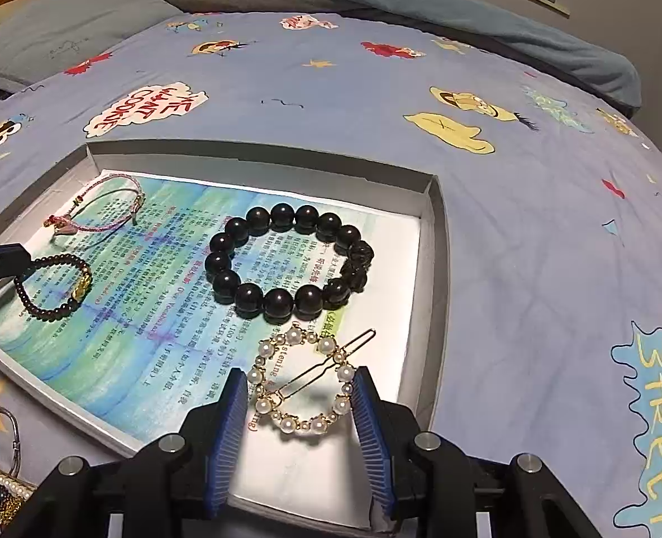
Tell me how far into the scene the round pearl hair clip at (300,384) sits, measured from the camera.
About 5.4 inches.
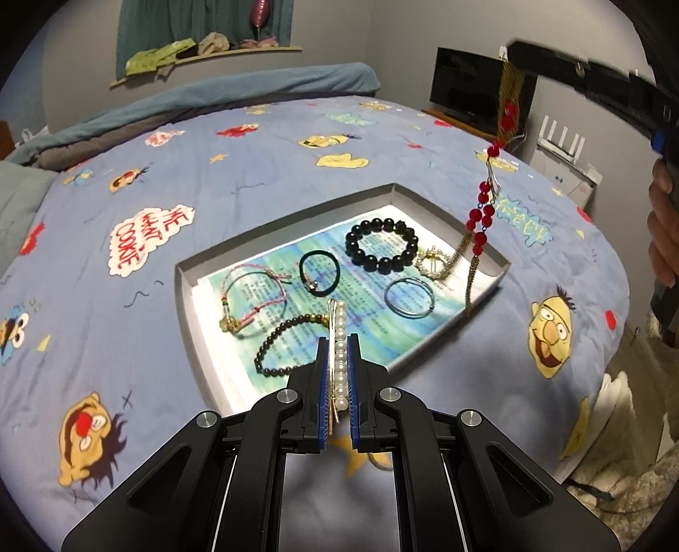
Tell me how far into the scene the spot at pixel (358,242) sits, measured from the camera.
About 11.7 inches.
